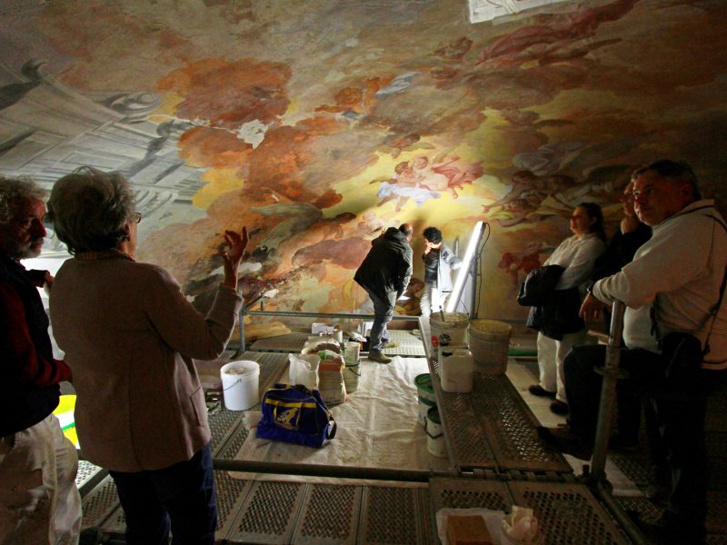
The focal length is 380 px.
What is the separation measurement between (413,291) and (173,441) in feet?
21.6

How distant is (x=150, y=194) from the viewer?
13.9ft

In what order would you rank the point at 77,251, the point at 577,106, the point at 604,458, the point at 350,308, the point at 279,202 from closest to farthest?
the point at 77,251, the point at 604,458, the point at 577,106, the point at 279,202, the point at 350,308

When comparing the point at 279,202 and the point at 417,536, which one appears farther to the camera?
the point at 279,202

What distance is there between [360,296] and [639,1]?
5.98 m

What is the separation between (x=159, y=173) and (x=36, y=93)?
4.88ft

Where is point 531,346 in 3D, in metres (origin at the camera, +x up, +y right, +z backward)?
(-1.27, 2.87, -6.54)

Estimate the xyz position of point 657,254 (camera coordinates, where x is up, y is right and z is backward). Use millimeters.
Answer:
(83, 1394, -1818)

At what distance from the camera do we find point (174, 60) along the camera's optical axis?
8.84ft

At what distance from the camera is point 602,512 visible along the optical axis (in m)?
1.74

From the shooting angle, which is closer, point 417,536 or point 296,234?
point 417,536

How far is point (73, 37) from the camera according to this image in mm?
2254

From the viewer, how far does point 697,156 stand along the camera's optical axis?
4.71m

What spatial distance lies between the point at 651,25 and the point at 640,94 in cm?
102

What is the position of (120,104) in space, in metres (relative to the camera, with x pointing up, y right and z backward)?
(1.31, -1.90, -2.94)

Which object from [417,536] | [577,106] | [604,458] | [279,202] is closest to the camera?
[604,458]

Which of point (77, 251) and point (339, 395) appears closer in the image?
point (77, 251)

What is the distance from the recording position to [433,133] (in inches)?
173

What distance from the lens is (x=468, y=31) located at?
281 cm

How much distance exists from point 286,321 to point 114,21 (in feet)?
18.8

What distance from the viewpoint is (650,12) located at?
2.68 meters

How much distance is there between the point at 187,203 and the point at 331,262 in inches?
121

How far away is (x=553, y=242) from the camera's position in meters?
6.88
